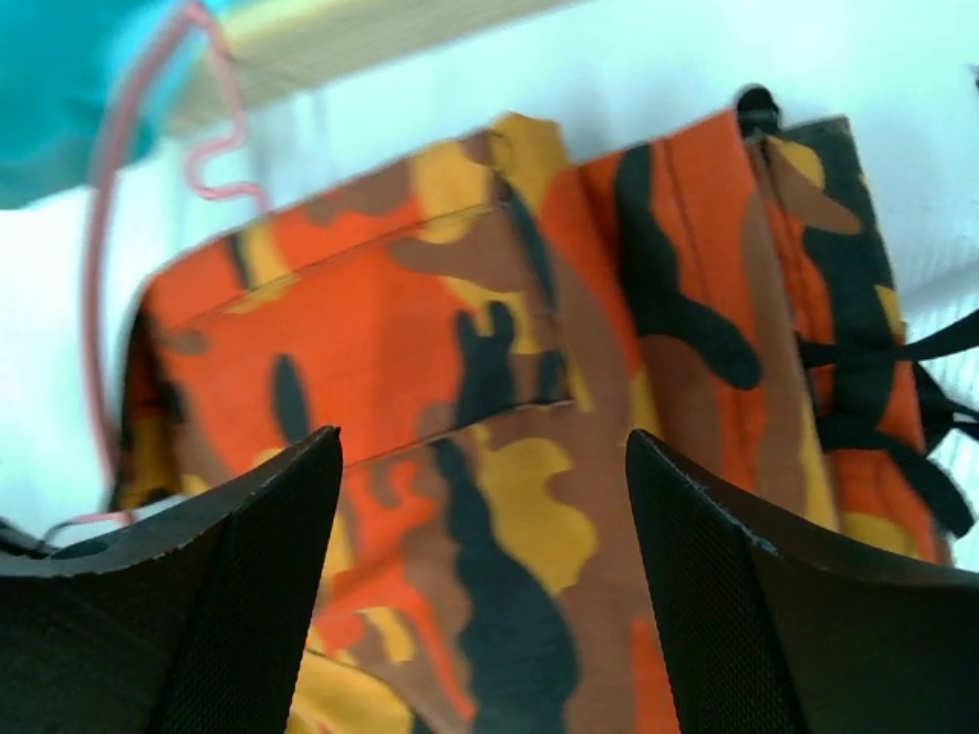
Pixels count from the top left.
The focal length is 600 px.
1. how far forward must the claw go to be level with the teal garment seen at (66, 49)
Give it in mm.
Approx. 188 mm
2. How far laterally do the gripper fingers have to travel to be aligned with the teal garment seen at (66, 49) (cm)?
18.1 cm left
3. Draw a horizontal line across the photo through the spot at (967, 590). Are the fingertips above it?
Yes
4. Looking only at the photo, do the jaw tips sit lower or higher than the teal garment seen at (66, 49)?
Lower
